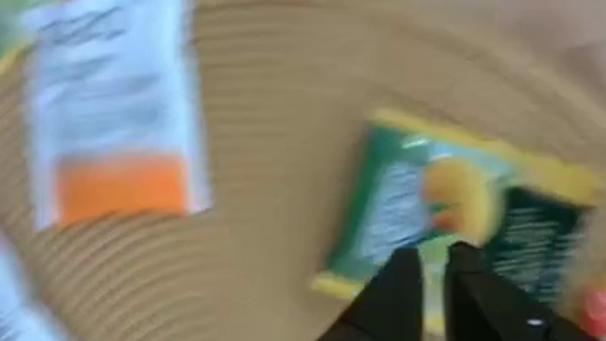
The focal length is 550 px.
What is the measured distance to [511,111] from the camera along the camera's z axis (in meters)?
0.172

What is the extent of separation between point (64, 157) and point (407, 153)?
127mm

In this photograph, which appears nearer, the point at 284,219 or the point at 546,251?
the point at 546,251

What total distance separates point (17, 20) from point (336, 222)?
146 millimetres

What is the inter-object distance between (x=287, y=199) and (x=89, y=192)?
0.246ft

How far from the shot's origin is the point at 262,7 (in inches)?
7.82

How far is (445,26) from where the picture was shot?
0.179m

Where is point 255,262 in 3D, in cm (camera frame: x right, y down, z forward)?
(-1.6, 3.3, 19.8)

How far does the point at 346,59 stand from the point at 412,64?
0.023 metres

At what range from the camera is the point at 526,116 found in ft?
0.558

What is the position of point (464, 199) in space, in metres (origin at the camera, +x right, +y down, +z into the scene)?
(0.053, 0.009, 0.174)

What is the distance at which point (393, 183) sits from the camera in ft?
0.593

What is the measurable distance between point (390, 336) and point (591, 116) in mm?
131

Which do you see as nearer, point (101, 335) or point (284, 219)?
point (284, 219)

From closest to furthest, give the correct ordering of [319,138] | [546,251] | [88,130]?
[546,251] < [319,138] < [88,130]

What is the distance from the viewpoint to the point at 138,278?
213 mm

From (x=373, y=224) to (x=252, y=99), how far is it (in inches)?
2.43

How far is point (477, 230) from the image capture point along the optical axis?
173mm

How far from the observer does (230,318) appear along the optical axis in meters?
0.201

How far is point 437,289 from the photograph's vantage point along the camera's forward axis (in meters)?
0.176

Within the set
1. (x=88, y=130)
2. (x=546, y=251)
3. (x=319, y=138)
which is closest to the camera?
(x=546, y=251)

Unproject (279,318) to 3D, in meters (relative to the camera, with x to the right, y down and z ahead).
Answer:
(-0.008, 0.052, 0.195)

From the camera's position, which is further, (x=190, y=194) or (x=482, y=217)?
(x=190, y=194)
